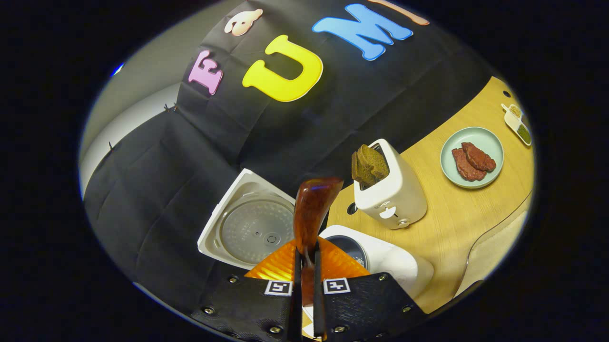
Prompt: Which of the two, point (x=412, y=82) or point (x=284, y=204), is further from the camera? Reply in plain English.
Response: My answer is point (x=412, y=82).

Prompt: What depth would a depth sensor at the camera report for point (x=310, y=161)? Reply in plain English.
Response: I'd estimate 30.3 in.

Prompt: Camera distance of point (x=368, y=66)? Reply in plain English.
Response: Depth: 15.7 in.

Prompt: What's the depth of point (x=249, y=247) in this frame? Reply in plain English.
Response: The depth is 11.2 in.

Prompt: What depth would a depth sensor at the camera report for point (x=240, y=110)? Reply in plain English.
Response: Approximately 26.1 in.

